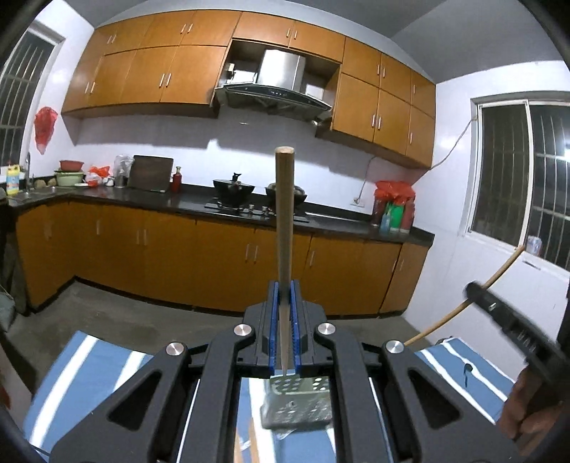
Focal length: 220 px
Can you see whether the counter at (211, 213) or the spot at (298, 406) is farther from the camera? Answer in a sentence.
It would be the counter.
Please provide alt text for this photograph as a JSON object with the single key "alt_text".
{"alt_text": "A gripper holds a wooden stick upright above a small container on a blue and white striped cloth, with a kitchen in the background."}
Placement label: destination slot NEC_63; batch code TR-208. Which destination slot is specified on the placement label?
Slot NEC_63
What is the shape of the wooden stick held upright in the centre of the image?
It is a long, thin, straight rod.
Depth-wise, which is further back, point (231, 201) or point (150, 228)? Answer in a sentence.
Point (231, 201) is more distant.
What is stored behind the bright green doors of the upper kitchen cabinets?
The upper cabinet doors are brown rather than green, and they are closed, so their contents cannot be seen.
